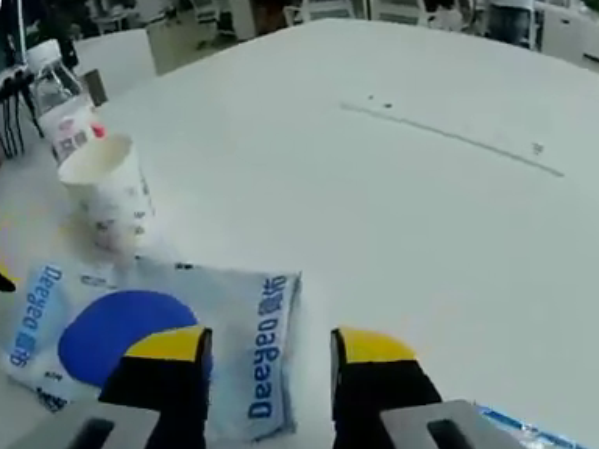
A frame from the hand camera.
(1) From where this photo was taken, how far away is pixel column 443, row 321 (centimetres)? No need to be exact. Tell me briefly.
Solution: The range from the camera to pixel column 443, row 321 is 18 cm.
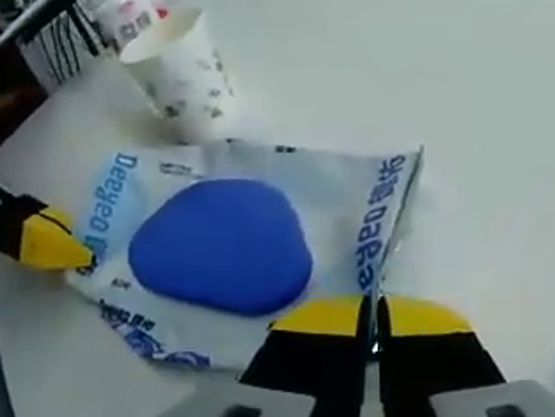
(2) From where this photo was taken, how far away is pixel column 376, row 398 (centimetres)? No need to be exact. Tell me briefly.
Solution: The range from the camera to pixel column 376, row 398 is 13 cm.
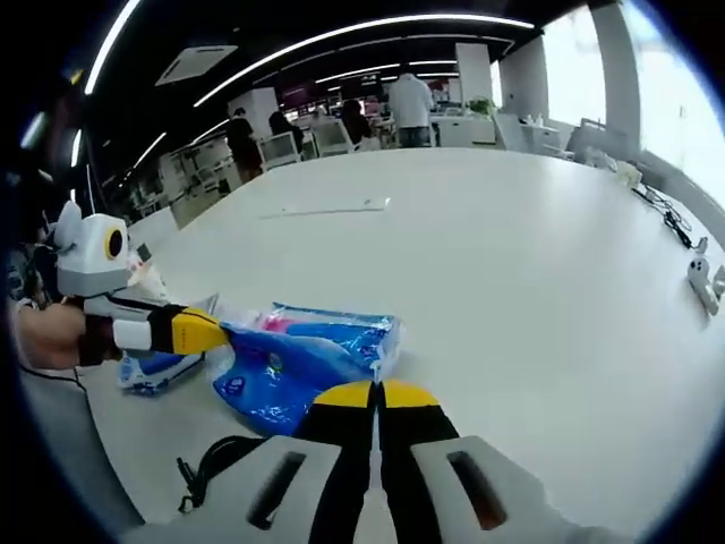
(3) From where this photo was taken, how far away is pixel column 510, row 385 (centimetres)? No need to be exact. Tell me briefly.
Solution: The range from the camera to pixel column 510, row 385 is 14 cm.
